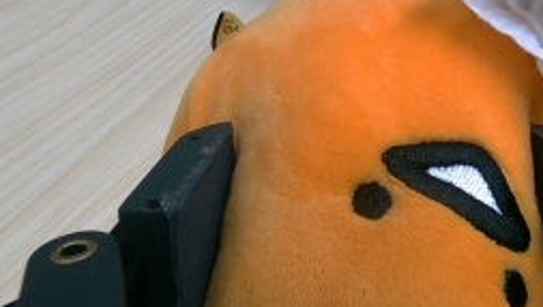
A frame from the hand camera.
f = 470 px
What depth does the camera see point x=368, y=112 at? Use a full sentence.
The depth of point x=368, y=112 is 3.1in.
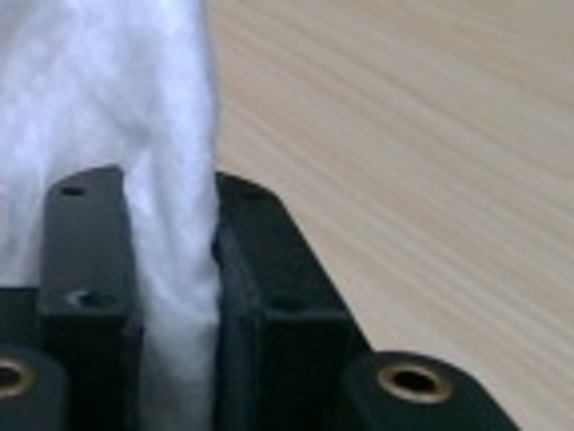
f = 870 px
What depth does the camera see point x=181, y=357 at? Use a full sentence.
The depth of point x=181, y=357 is 3.4in.
